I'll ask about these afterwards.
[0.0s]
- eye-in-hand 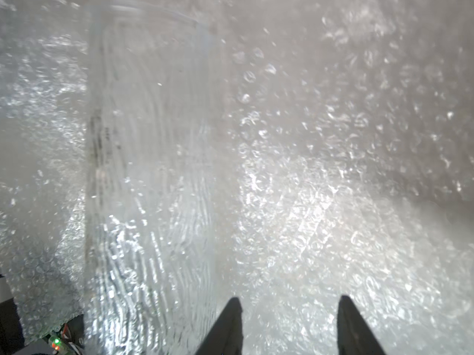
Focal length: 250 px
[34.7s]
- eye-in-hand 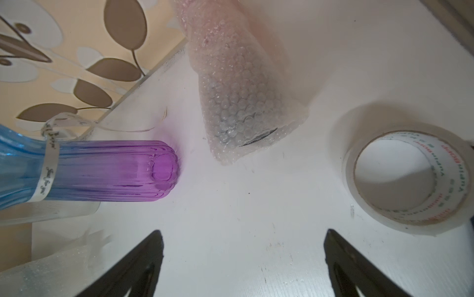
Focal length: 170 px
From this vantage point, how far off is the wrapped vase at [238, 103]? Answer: roughly 16.8 cm
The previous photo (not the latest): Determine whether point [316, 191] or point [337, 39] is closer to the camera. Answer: point [337, 39]
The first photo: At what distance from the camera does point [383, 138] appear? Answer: roughly 12.0 cm
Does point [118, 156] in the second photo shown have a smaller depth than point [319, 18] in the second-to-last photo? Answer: nope
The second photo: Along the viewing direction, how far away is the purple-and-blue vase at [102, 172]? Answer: roughly 21.6 cm
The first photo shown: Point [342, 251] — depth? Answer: roughly 14.5 cm
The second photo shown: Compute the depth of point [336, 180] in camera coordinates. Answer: roughly 20.9 cm
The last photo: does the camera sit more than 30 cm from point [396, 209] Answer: nope
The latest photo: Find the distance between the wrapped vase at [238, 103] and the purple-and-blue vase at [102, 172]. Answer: roughly 19.7 cm
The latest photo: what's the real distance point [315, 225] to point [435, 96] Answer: roughly 18.8 cm
